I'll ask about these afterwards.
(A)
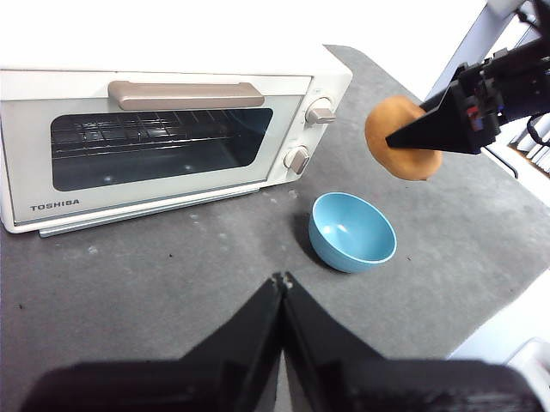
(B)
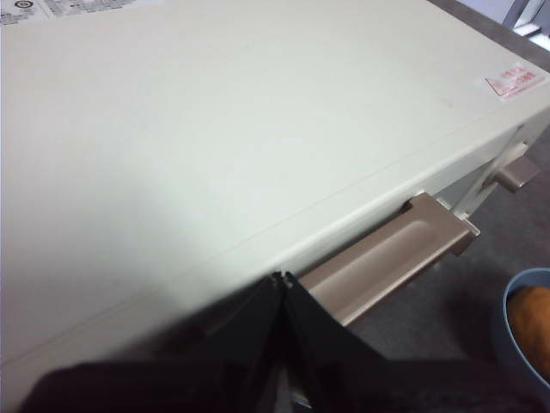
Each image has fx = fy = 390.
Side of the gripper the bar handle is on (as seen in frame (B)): right
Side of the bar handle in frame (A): left.
